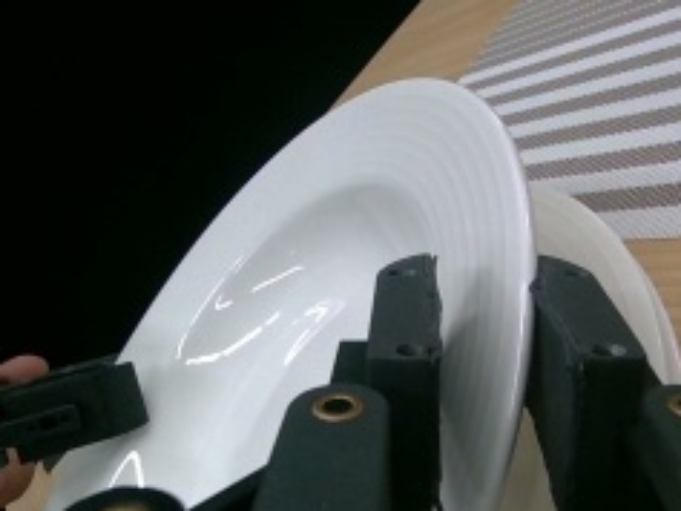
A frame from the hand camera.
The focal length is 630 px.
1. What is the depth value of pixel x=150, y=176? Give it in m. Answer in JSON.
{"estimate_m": 1.157}
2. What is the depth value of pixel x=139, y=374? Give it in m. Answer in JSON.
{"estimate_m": 0.246}
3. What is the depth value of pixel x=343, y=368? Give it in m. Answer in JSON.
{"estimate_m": 0.086}
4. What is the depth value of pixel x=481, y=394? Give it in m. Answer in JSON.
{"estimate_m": 0.088}
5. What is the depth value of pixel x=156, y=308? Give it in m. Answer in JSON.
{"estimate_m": 0.257}
